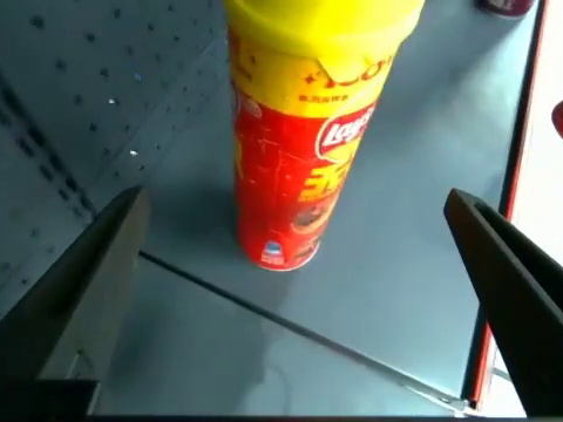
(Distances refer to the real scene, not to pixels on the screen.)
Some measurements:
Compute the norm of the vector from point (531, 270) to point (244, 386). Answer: 20.6 cm
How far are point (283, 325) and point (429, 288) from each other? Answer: 11.5 cm
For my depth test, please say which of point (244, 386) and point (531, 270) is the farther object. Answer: Point (244, 386)
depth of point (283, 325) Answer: 27.7 cm
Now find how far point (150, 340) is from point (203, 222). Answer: 9.8 cm
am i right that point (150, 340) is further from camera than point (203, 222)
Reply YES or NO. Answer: NO
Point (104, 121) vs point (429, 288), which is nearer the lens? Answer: Point (104, 121)
